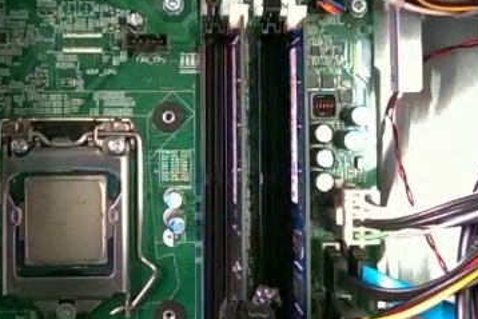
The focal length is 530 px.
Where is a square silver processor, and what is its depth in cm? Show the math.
Position in the image: (66, 207)
Opposite edges: (66, 176), (66, 264)
Span in the image = 264 − 176 = 88 px
Physical span ≈ 3.2 cm
Depth = focal length × physical span ÷ span in the image = 530 × 3.2 ÷ 88 = 19.3 cm
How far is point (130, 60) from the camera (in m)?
0.203
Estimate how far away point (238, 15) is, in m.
0.193
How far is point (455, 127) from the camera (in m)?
0.223
